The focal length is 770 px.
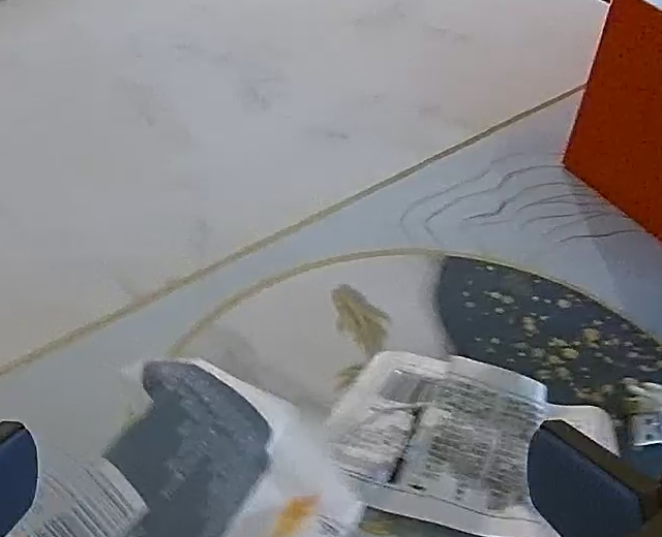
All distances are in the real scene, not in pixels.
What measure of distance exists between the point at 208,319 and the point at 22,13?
0.300 meters

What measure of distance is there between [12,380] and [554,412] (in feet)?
0.669

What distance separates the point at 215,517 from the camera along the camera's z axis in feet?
0.654

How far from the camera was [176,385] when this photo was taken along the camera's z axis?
0.200 m

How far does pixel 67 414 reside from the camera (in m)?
0.266

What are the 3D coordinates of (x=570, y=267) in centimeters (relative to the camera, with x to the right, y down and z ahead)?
(11.2, 0.0, 35.2)

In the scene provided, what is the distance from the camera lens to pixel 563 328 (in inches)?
12.77

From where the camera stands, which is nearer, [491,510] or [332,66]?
[491,510]

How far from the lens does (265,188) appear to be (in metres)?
0.370

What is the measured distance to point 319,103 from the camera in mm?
429

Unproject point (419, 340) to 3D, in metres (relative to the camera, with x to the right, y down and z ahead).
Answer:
(0.036, 0.029, 0.311)

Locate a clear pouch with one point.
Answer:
[448, 435]

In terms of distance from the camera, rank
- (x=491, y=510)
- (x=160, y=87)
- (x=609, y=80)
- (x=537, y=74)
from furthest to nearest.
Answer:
1. (x=537, y=74)
2. (x=160, y=87)
3. (x=609, y=80)
4. (x=491, y=510)

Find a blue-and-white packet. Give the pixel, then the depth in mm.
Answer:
(189, 517), 190 mm

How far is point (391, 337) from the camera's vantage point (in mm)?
311

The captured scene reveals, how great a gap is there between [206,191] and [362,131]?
3.84 inches

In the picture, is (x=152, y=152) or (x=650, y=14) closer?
(x=650, y=14)

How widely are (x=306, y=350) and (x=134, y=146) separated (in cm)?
15.3

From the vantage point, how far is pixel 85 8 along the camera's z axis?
1.591 ft
